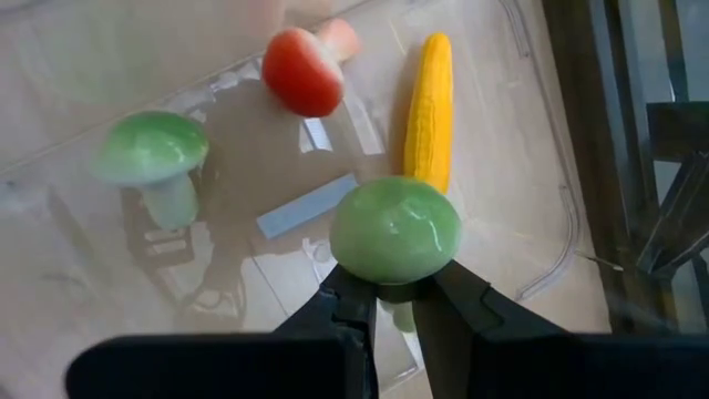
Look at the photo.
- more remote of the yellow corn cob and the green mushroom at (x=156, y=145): the yellow corn cob
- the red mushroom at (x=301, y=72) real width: 22 millimetres
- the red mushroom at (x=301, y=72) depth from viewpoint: 102 millimetres
